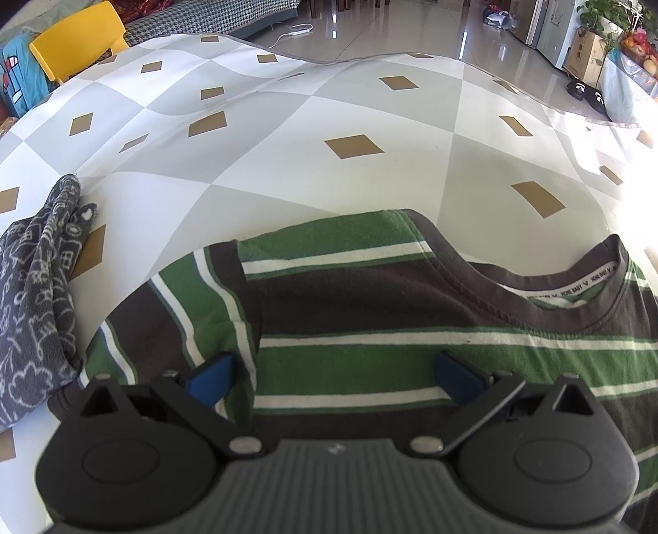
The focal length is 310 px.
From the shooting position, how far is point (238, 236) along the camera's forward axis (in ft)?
0.64

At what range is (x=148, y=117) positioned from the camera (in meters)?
0.40

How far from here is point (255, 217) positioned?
0.20m

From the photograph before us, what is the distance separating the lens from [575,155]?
0.32m

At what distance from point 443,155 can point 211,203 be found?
20.6 cm

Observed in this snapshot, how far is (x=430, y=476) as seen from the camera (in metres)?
0.05

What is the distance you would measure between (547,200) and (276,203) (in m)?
0.23

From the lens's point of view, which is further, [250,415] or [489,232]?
[489,232]

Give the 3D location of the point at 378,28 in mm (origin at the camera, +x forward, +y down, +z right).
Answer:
(1404, -1577, 263)

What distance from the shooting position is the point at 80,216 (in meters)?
0.19

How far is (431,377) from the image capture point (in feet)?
0.42

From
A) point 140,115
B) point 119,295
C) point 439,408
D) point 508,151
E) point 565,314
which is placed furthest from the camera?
point 140,115

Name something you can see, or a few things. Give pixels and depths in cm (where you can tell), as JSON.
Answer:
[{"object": "grey patterned garment", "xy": [37, 296]}, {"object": "yellow chair", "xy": [78, 37]}, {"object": "checked tablecloth", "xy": [287, 173], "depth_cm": 22.8}]

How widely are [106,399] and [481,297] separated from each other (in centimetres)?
16.6

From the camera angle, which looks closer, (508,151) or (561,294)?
(561,294)

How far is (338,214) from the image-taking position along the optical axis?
20.1 centimetres

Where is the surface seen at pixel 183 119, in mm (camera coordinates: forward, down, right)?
(389, -257, -240)

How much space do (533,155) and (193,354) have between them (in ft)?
1.28
